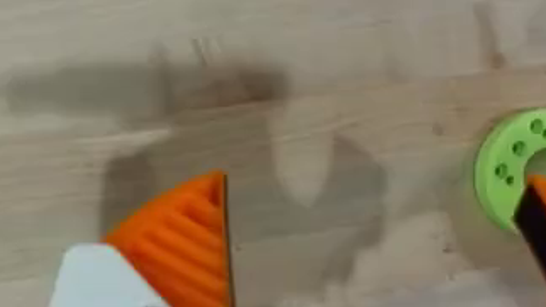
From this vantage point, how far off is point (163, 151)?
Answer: 40.0 cm.
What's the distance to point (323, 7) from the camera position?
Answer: 41.2 cm.
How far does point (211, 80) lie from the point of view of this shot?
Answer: 40.2 cm.
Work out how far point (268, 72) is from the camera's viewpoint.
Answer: 40.9 cm.
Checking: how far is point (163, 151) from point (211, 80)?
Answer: 5.5 cm.
